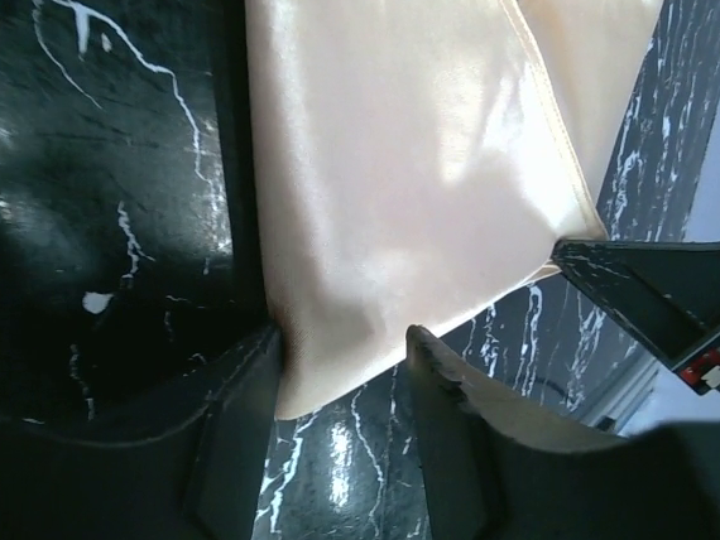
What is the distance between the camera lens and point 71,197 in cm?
10.1

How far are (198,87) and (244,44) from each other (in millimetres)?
17

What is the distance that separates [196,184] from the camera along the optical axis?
0.396 feet

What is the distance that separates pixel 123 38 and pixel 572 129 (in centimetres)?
19.6

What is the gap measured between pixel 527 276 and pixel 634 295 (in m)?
0.056

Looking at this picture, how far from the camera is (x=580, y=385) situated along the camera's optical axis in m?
0.419

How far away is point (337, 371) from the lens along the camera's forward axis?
15.9cm

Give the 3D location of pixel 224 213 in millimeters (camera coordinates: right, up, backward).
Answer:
(-36, 15, -129)

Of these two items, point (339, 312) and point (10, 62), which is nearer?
point (10, 62)

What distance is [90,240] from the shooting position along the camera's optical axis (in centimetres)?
10.6

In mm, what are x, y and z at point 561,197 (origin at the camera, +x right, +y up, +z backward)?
(98, 35, -242)

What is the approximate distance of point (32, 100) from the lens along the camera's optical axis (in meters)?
0.092

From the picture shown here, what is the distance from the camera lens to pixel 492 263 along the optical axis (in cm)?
21.5

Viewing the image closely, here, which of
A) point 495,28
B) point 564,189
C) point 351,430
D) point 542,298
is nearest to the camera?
point 495,28

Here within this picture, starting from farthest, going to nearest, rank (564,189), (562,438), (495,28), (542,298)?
(542,298), (564,189), (495,28), (562,438)

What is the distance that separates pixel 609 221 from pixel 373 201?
0.272m

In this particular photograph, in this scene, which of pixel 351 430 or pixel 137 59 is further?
pixel 351 430

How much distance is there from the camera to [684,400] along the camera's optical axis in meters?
0.652

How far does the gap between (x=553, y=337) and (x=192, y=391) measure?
0.300m

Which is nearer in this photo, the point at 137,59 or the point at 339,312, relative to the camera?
the point at 137,59

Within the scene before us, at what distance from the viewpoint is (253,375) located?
0.362 ft

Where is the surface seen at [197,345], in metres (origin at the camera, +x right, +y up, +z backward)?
(-0.044, -0.021, -0.133)

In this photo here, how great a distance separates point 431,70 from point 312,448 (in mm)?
137
